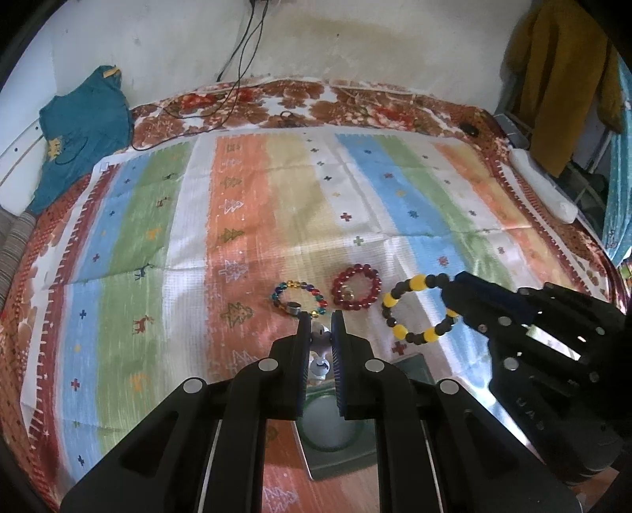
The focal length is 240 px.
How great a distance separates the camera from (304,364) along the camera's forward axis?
8.2cm

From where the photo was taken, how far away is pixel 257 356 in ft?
0.841

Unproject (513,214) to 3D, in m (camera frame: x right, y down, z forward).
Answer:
(0.553, -0.132, 0.525)

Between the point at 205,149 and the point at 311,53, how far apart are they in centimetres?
57.0

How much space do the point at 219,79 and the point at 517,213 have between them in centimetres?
110.1

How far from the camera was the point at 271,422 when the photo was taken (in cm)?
21.2

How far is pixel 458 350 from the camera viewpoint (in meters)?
0.281

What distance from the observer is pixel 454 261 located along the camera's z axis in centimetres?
37.8

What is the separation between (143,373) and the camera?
0.212 meters

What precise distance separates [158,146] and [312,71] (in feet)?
2.007

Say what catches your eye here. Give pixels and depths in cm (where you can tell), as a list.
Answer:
- multicolour bracelet (300, 302)
- striped mat (237, 221): 37.5 cm
- red bracelet (356, 286)
- green square dish (336, 462): 19.1 cm
- teal garment (83, 130)
- white roll (545, 186)

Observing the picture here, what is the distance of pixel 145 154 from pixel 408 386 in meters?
0.718

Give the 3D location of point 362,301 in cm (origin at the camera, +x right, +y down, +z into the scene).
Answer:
(5.6, 5.5, 31.6)

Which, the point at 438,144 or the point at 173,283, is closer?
the point at 173,283

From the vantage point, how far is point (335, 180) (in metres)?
0.464

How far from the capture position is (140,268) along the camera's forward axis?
295 mm

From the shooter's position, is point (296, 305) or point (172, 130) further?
point (172, 130)

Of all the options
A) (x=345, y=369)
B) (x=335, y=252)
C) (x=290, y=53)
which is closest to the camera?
(x=345, y=369)
